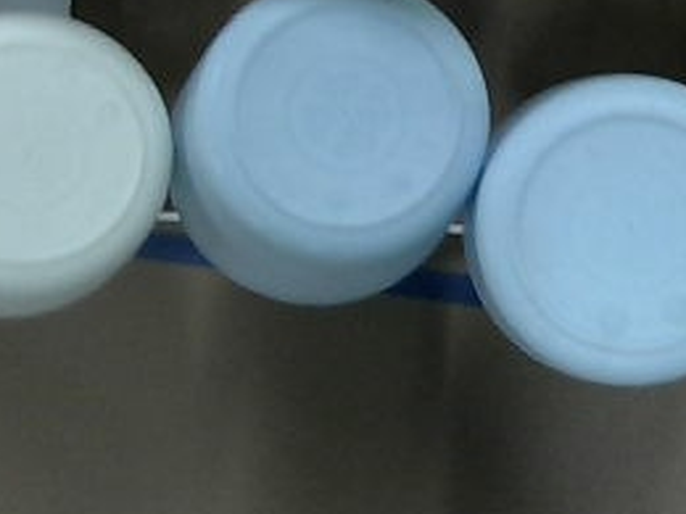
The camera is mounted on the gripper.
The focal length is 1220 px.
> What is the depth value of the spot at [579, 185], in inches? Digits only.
8.8
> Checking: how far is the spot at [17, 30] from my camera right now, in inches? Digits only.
9.6
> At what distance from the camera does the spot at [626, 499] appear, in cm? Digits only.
38.2
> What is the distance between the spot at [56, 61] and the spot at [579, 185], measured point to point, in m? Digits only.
0.105
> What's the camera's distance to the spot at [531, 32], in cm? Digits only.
37.6
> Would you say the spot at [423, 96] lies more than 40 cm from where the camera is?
Nope
